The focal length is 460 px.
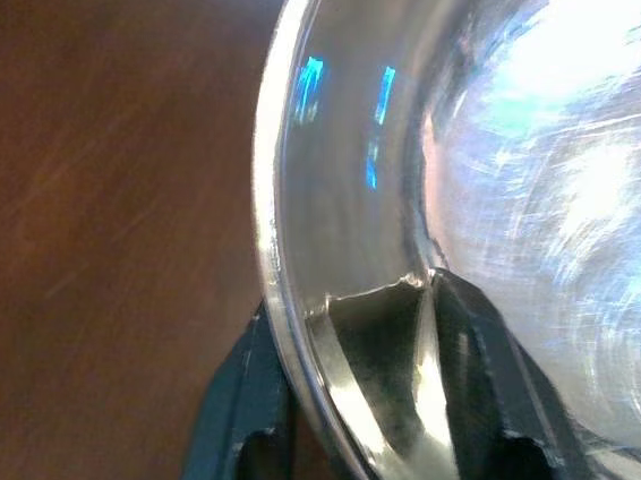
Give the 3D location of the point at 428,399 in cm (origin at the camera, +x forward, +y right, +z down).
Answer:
(9.5, 2.3, 3.3)

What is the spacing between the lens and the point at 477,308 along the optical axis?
82 mm

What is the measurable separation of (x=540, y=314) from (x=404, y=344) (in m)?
0.035

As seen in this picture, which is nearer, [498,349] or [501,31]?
[498,349]

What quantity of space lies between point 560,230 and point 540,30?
0.049 meters

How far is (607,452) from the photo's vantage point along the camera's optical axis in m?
0.096

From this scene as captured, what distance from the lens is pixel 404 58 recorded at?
108 millimetres

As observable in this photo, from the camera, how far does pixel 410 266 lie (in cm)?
10.7

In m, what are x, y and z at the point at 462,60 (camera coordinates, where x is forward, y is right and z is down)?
(0.110, 0.035, -0.044)

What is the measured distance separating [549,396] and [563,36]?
0.086 meters

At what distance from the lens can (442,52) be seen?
109mm

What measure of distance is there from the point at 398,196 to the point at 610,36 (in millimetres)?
64

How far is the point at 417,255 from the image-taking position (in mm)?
109

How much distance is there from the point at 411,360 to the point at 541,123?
6.6 centimetres

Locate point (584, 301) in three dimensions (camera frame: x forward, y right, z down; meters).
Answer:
(0.106, 0.062, 0.014)

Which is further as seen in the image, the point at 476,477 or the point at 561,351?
the point at 561,351

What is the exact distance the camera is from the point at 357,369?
93mm

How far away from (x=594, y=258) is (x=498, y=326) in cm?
4.5

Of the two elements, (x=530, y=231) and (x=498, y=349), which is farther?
(x=530, y=231)

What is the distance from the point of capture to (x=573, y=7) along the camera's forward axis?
0.107m

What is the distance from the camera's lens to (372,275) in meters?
0.104
